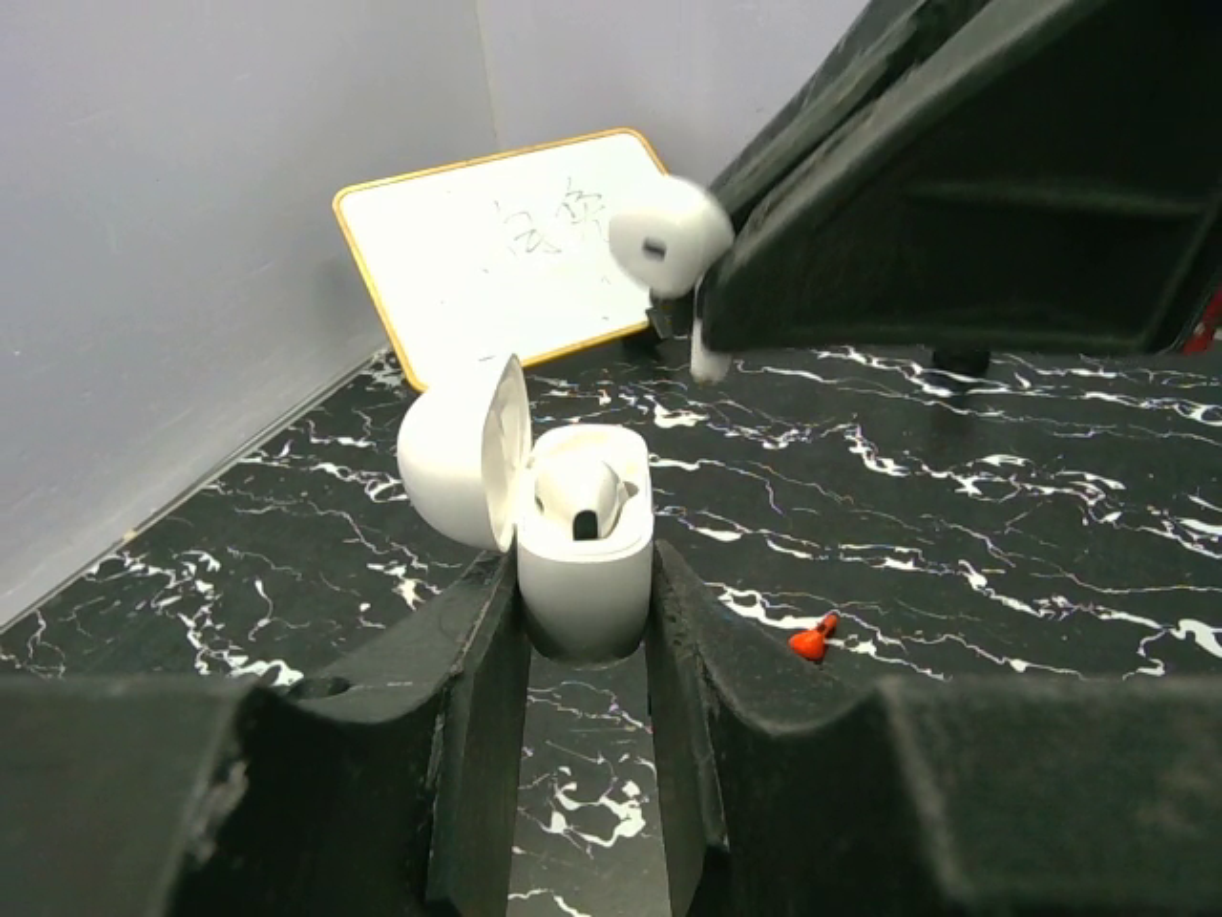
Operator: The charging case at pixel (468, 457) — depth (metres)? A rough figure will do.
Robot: 0.10 metres.
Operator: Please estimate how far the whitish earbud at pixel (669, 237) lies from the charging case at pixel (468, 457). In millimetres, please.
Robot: 40 millimetres.
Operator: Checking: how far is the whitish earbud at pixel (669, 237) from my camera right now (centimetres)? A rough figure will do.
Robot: 10 centimetres.
